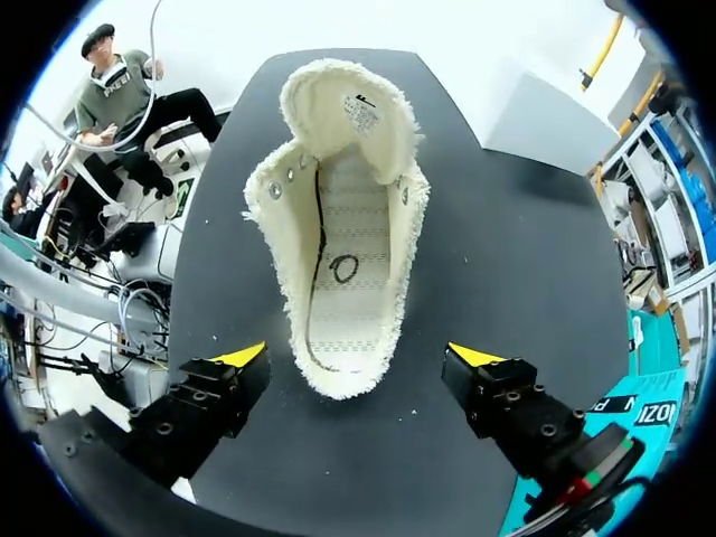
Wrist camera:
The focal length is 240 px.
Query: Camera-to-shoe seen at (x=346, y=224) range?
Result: 21.1cm
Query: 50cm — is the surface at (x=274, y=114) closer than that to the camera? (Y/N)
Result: Y
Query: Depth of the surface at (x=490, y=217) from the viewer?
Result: 23.1cm
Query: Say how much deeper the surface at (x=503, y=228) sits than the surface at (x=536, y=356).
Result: 4.5cm
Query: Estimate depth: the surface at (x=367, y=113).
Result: 12.1cm
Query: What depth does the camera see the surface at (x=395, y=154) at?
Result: 12.2cm
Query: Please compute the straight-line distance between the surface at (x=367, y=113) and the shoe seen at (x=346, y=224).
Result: 10.6cm
